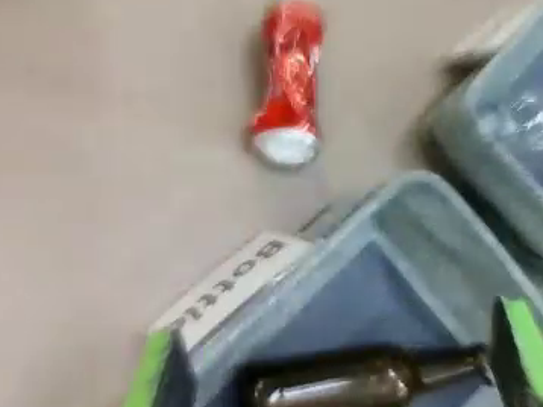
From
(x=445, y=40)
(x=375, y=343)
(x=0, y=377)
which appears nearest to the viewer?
(x=0, y=377)

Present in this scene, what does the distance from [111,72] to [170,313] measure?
0.188 meters

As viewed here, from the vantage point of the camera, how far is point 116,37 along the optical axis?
16.31 inches

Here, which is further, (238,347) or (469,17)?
(469,17)

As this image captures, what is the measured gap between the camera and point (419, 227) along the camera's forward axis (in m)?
0.405

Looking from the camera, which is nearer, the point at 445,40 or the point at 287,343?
the point at 287,343

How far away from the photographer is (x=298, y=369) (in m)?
0.342

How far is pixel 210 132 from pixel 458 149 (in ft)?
0.640

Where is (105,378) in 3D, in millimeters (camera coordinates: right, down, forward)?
(-117, 122, 359)

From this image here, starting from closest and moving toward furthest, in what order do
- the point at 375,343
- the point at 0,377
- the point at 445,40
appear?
the point at 0,377 → the point at 375,343 → the point at 445,40

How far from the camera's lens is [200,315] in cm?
36.1

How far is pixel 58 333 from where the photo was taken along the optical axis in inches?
14.06

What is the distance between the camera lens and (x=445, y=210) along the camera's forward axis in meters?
0.374

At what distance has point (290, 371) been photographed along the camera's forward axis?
339mm

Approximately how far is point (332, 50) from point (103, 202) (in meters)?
0.232

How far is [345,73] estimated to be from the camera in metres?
0.461

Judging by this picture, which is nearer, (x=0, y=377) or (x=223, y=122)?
(x=0, y=377)

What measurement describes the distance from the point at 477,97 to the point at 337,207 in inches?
5.47

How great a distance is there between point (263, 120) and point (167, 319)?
15.7 centimetres

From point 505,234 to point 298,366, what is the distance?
0.749ft

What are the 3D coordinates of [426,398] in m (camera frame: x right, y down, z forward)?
(0.122, 0.158, 0.411)

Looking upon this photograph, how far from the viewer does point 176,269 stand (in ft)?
1.273

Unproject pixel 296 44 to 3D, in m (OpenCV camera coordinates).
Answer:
(0.018, -0.120, 0.405)
